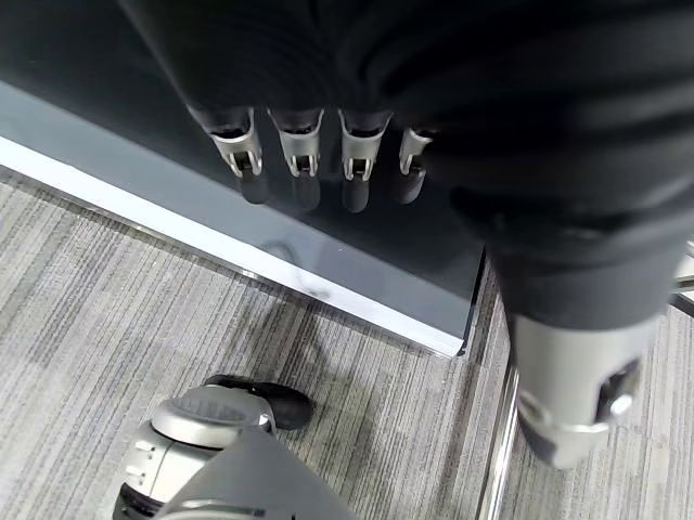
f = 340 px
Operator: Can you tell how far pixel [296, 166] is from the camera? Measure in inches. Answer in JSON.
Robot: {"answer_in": 7.1}
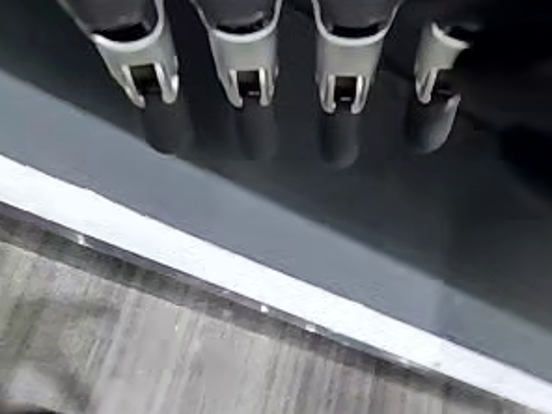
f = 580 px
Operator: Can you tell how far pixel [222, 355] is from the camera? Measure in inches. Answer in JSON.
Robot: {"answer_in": 25.4}
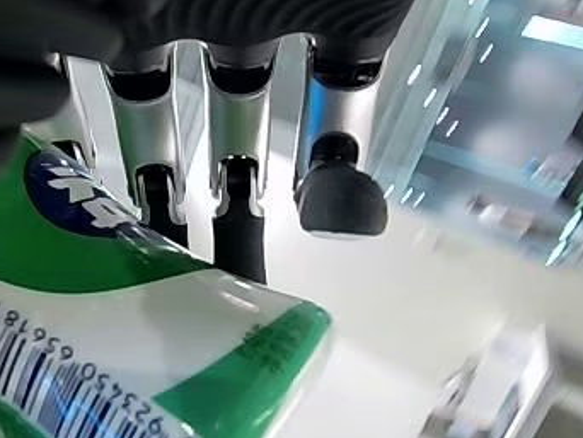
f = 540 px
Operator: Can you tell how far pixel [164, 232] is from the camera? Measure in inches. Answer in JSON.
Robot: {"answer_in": 5.8}
